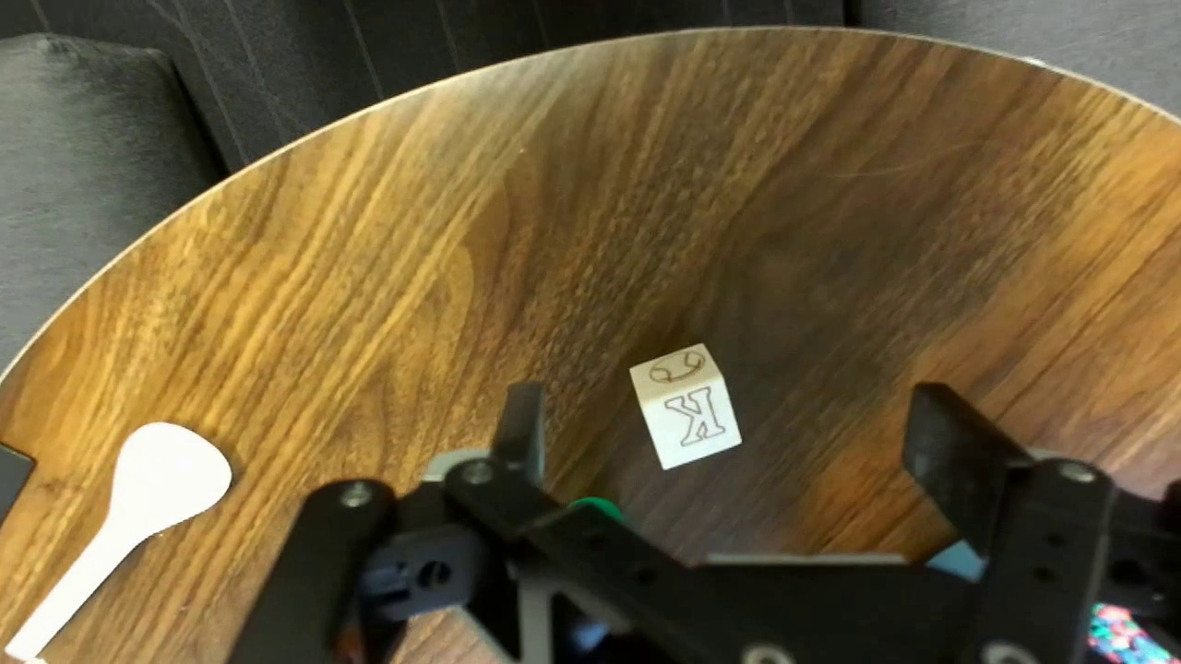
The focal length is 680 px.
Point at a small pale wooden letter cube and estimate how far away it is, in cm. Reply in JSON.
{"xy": [685, 407], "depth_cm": 23.5}
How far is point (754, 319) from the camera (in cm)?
25.8
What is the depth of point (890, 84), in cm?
23.0
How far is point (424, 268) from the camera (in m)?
0.240
